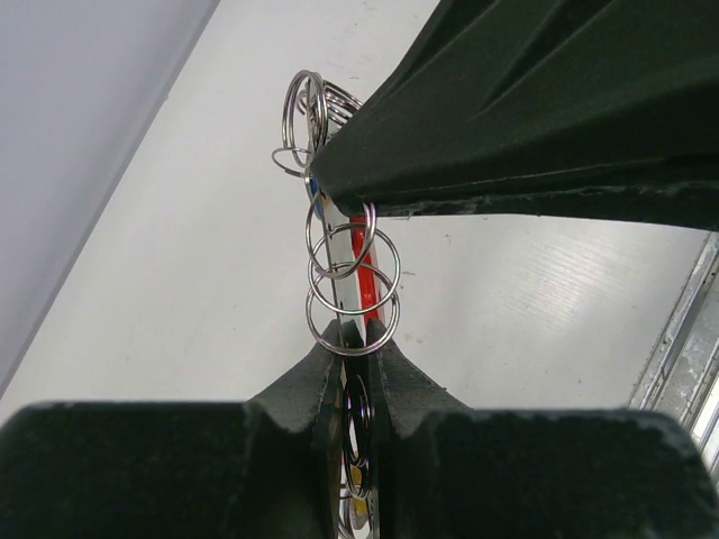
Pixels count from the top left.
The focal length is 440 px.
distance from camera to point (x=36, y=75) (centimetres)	54.3
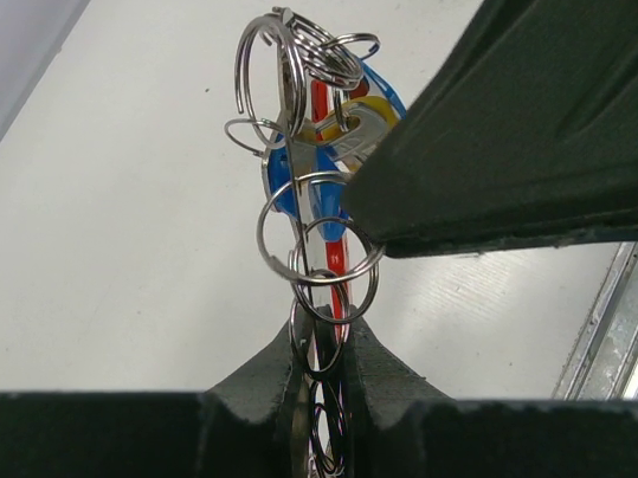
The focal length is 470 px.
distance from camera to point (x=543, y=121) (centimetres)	6.9
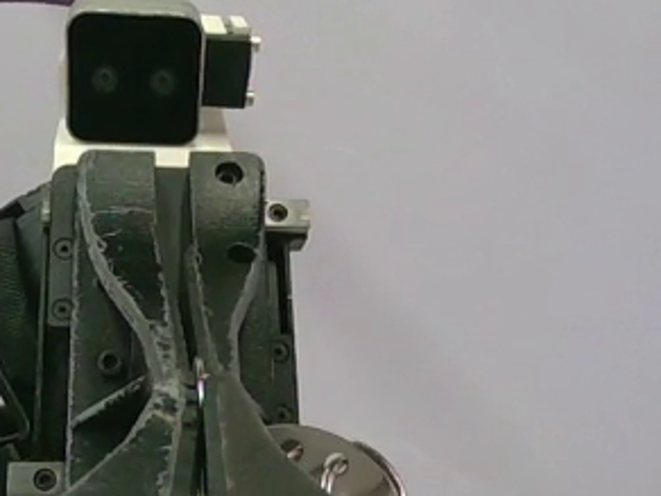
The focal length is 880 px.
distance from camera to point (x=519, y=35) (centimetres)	78.6
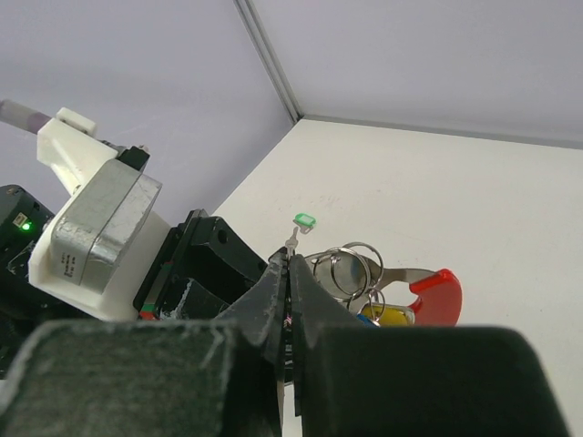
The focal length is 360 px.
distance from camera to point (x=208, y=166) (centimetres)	86.9
